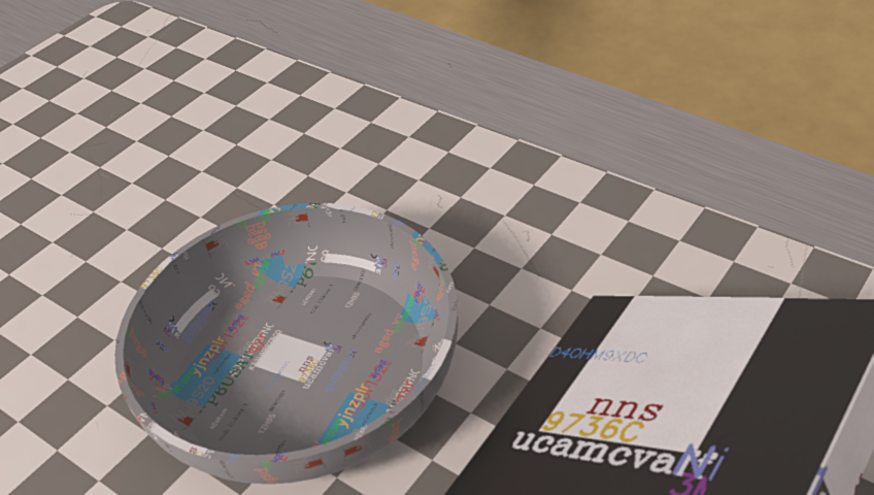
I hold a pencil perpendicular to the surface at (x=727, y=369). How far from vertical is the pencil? 27°.
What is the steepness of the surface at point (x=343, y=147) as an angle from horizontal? 0°.
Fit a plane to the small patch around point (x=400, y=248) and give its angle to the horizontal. 78°.
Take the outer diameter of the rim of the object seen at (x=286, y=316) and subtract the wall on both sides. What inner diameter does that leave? 10.0 centimeters.
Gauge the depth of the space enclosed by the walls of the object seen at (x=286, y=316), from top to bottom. 2.3 centimeters.
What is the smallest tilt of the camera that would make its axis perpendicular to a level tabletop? 46°.
